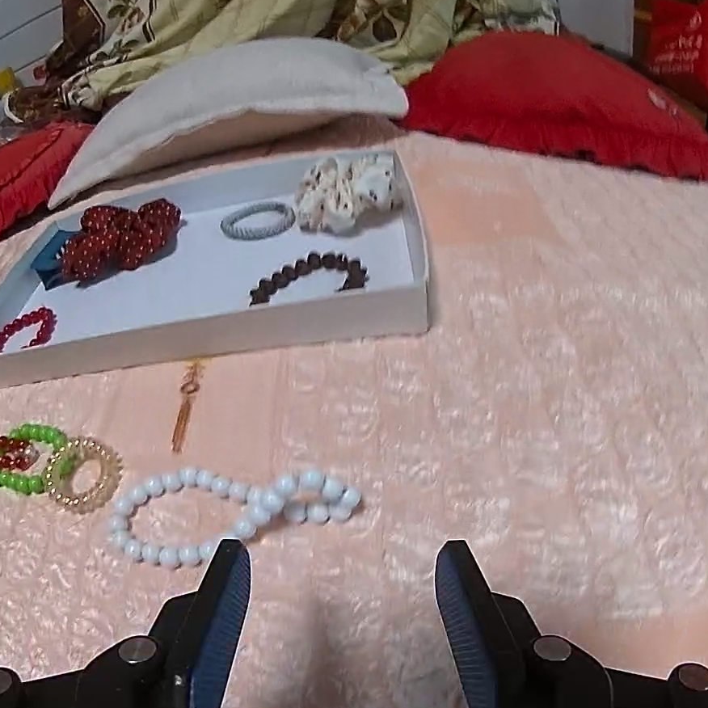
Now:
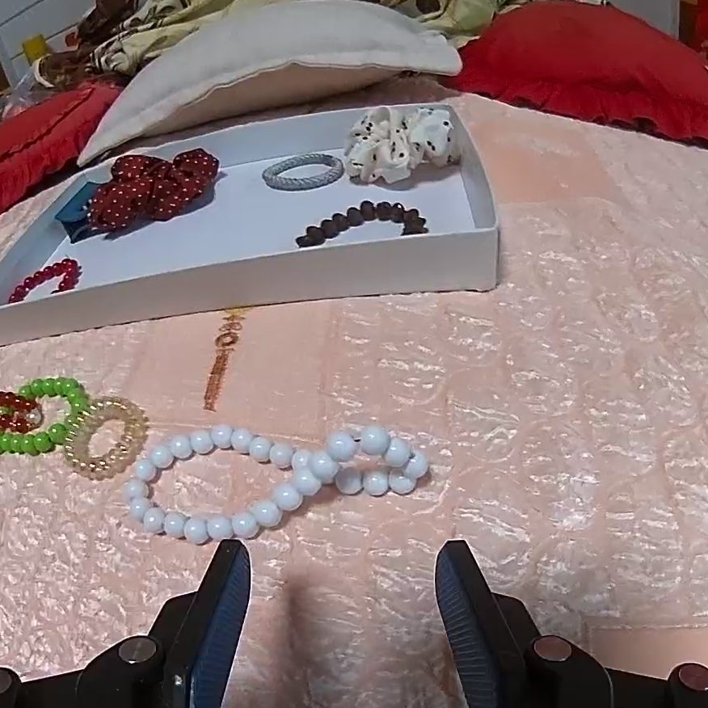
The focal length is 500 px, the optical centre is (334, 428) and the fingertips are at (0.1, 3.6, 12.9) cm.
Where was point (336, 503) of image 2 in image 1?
[285, 530]
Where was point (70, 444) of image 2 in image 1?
[56, 484]
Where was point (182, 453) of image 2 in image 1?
[155, 491]
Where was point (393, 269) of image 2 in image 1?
[334, 321]
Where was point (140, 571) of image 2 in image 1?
[123, 593]
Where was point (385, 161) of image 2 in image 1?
[331, 212]
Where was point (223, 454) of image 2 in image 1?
[190, 491]
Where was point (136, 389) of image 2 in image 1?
[111, 433]
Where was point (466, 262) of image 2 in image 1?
[399, 312]
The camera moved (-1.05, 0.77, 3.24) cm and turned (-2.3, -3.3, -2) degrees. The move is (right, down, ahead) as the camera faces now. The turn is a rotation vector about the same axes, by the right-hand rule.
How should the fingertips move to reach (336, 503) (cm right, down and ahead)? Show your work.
Same point in image 1: (285, 530)
Lens distortion: small
With the camera's turn undone = (285, 530) rotated by (2.3, 3.3, 2) degrees = (311, 508)
Disparity in x = 311 - 336 = -25 px
Pixels from centre = 311 - 334 = -23 px
Depth = (focal length * move right - pixels from centre * move ahead) / disparity = (500 * (-1.05) - (-23) * 3.24) / (-25) = (-525 - (-74.52)) / (-25) = -450.48 / (-25) = 18.0 cm
Right of the camera = (x - centre x) * depth / focal length = (336 - 334) * 18.0 / 500 = 0.1 cm
Down from the camera = (y - centre y) * depth / focal length = (503 - 428) * 18.0 / 500 = 2.7 cm
Offset = (right, down, depth) - fingertips = (0.1, 2.7, 18.0) - (0.1, 3.6, 12.9) = (0.0, -0.9, 5.1) cm
Is that point where the fingertips would close? no
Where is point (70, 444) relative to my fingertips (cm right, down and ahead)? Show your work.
Same point in image 1: (56, 484)
Lens distortion: too large to triangulate
Depth by eye ≈ 21.0 cm
Right of the camera ≈ -12.3 cm
Down from the camera ≈ 0.8 cm
Offset = (right, down, depth) - fingertips = (-12.3, 0.8, 21.0) - (0.1, 3.6, 12.9) = (-12.4, -2.8, 8.1) cm
Is that point where the fingertips would close? no
